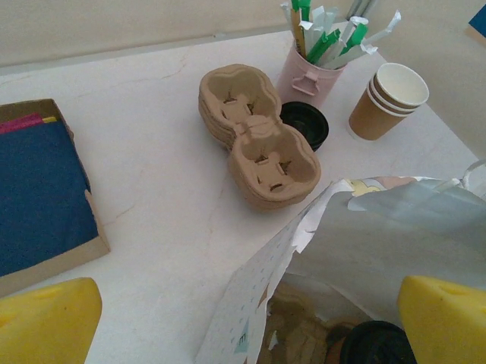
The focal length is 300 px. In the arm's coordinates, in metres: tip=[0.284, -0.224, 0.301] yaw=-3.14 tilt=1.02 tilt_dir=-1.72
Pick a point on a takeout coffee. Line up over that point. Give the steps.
Takeout coffee: at (376, 345)
Spot straight below the gripper: (189, 345)
Offset right in the image ≈ 0.154 m
Offset up in the image ≈ -0.005 m
Image right, in the arm's axes = (cos(yaw), sin(yaw)) = (cos(-3.14), sin(-3.14)) = (-1.000, -0.002)
Image up, in the arm's axes = (-sin(yaw), cos(yaw)) = (0.002, -1.000)
Move = offset right · image right + offset up · image up = 0.154 · (-1.000, -0.002) + (-0.005) · (0.002, -1.000) = (-0.154, 0.005) m
Goal = tip + move = (0.284, -0.224) + (-0.154, 0.005) = (0.130, -0.219) m
Distance to move = √((-0.154)² + 0.005²) = 0.154 m
Lined up before the move (within 0.02 m)? 0.154 ≥ 0.02, so no
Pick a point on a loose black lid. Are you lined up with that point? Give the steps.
Loose black lid: at (304, 125)
Spot straight below the gripper: (189, 345)
Offset right in the image ≈ 0.158 m
Offset up in the image ≈ 0.322 m
Image right, in the arm's axes = (cos(yaw), sin(yaw)) = (cos(-3.14), sin(-3.14)) = (-1.000, -0.002)
Image up, in the arm's axes = (-sin(yaw), cos(yaw)) = (0.002, -1.000)
Move = offset right · image right + offset up · image up = 0.158 · (-1.000, -0.002) + 0.322 · (0.002, -1.000) = (-0.157, -0.322) m
Goal = tip + move = (0.284, -0.224) + (-0.157, -0.322) = (0.127, -0.546) m
Distance to move = √((-0.157)² + (-0.322)²) = 0.358 m
Lined up (within 0.02 m)? 0.358 ≥ 0.02, so no
